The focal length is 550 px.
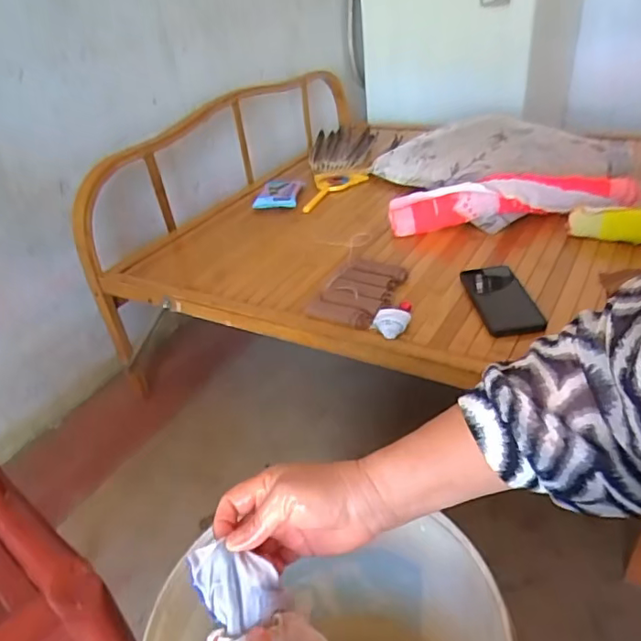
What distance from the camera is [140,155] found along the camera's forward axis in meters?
1.044

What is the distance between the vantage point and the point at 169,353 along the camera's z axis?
1300 millimetres

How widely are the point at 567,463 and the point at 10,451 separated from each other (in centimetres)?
107.8

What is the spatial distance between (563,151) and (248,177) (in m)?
0.726

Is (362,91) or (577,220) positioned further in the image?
(362,91)

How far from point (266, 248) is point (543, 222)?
0.515 m

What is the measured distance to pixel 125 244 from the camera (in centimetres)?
121.4

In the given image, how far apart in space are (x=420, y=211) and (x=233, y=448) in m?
0.564

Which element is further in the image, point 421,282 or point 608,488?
point 421,282

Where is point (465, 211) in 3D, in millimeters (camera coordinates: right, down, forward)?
(266, -200, 1000)

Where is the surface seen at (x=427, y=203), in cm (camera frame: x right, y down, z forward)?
(19.8, -21.6, 101.3)

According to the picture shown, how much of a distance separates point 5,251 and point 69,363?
0.253m

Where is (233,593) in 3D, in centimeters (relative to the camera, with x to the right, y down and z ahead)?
(-6.0, 19.0, 38.2)

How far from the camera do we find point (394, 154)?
1239mm

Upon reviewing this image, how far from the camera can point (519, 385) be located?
1.260 ft

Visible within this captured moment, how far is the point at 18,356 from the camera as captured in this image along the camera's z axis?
3.362ft

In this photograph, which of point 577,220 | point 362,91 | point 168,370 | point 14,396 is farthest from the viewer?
point 362,91

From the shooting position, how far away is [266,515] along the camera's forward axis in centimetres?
39.6

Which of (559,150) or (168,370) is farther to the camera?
(168,370)

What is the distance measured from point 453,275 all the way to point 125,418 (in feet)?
2.430

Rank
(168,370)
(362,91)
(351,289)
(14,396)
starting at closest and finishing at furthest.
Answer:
(351,289)
(14,396)
(168,370)
(362,91)

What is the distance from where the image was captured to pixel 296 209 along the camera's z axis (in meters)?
1.170

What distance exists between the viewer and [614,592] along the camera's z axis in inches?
28.59
